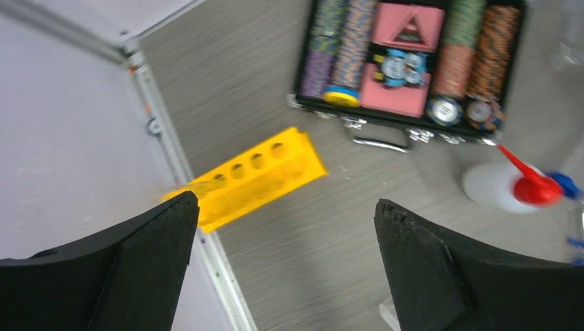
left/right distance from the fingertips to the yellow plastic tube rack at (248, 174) left: 0.056 m
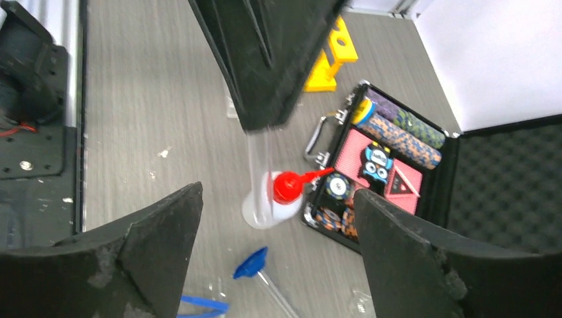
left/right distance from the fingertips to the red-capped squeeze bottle right: 0.010 m
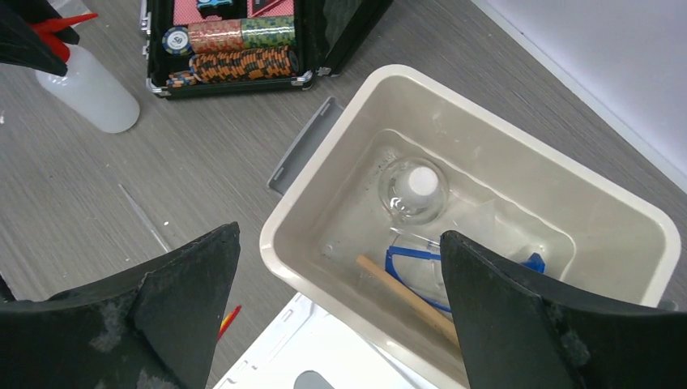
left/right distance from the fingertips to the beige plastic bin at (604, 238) right: 0.250 m
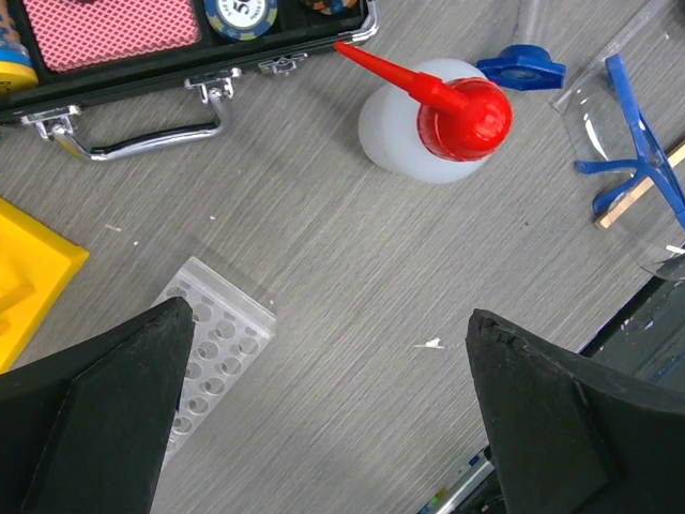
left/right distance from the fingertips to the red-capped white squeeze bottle right: 0.042 m
